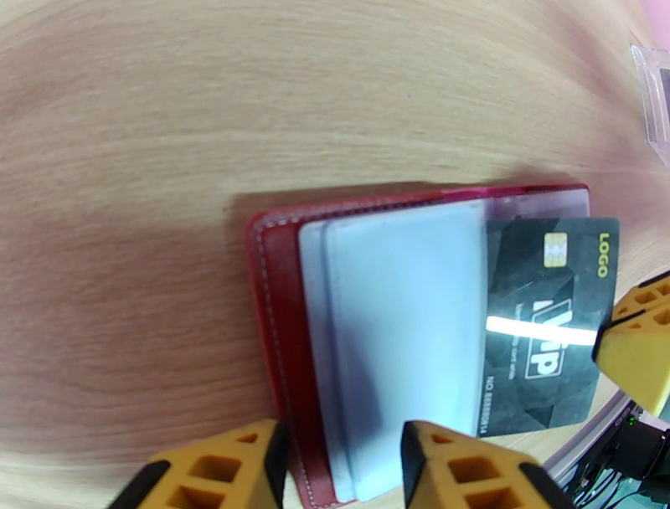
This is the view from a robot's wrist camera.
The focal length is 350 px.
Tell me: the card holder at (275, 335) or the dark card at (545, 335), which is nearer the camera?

The card holder.

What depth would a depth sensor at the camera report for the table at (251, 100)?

7.9 cm.

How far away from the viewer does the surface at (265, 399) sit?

9.2 cm.

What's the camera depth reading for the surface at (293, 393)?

8.7 cm.

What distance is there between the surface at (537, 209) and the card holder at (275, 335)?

9.7 cm.

